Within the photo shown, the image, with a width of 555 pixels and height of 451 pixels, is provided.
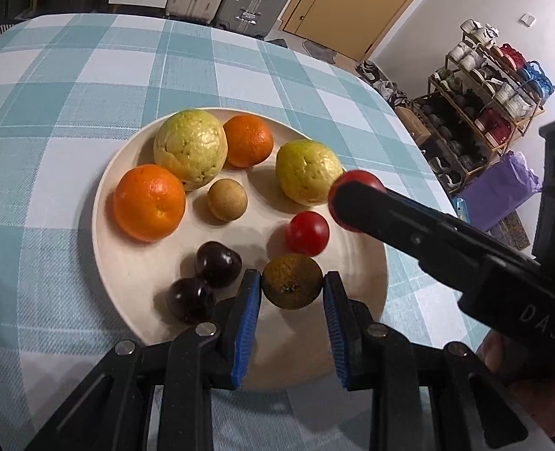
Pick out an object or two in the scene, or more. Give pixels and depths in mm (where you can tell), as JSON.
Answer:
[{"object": "small red tomato", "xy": [307, 232], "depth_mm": 195}, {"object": "shelf rack", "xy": [489, 86], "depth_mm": 1143}, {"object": "cream plate", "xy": [121, 260], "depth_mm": 144}, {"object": "small tan fruit", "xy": [227, 199], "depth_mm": 183}, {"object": "teal checked cloth", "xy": [35, 77]}, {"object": "small brown fruit", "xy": [293, 286], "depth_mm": 130}]

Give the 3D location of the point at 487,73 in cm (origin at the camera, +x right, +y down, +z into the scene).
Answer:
(136.6, -97.5, 115.8)

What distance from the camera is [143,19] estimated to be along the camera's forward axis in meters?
0.303

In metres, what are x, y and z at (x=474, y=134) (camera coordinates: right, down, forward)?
(1.367, -0.617, 1.445)

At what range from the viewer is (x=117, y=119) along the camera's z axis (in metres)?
0.202

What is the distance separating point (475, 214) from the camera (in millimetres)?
1360

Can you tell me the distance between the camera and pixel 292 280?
0.130 metres

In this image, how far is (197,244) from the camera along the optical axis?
18.1 cm

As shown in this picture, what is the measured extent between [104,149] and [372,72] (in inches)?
107.97

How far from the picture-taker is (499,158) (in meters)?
1.306

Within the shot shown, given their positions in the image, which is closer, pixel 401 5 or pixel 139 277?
pixel 139 277

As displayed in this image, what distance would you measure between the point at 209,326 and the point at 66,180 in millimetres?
167

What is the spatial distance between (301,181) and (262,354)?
0.128m

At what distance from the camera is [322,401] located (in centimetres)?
16.1

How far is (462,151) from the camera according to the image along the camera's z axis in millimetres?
1477

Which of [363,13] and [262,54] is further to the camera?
[363,13]

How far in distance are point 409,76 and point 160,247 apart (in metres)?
2.776
